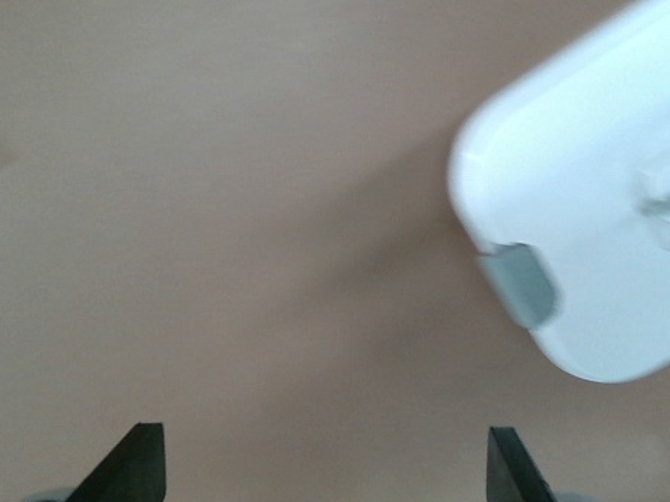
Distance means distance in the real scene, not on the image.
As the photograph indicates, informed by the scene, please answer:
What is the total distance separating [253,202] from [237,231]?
32 mm

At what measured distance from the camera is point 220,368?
1.831ft

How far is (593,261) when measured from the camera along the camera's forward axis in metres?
0.38

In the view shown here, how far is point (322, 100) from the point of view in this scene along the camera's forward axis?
48.1cm

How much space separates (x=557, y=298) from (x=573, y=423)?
0.27 meters

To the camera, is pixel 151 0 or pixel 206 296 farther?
pixel 206 296

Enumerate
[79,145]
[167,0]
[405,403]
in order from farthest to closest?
[405,403]
[79,145]
[167,0]

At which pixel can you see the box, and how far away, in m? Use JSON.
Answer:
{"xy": [641, 212], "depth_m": 0.365}

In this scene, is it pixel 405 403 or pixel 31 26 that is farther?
pixel 405 403

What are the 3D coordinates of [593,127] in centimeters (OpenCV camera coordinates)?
(17.0, -8.1, 34.8)

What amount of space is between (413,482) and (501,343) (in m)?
0.19

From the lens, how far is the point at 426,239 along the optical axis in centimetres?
51.8

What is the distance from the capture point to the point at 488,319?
0.54 metres

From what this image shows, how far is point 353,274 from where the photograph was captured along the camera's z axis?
0.53m

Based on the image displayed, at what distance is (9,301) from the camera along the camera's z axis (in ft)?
1.76

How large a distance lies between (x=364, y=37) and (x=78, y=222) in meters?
0.31

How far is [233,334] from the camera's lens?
0.55m

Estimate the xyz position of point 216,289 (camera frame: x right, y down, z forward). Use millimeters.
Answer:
(-113, 37, 534)
